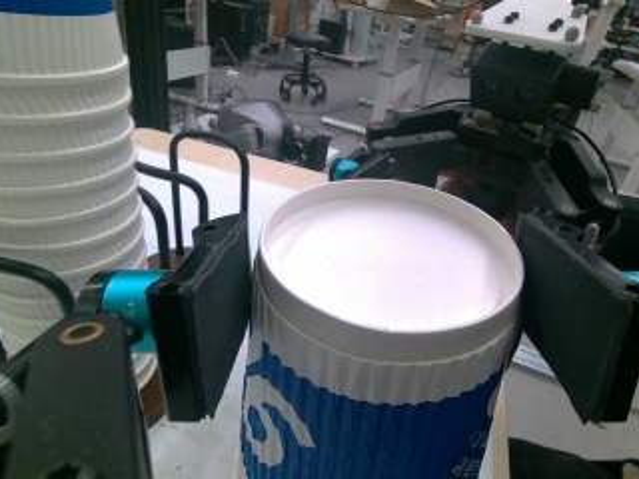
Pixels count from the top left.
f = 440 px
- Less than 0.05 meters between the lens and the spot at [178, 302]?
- no
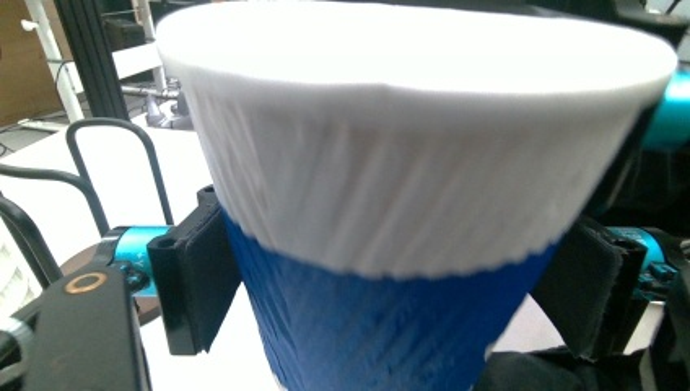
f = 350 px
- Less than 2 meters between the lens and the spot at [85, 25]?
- yes
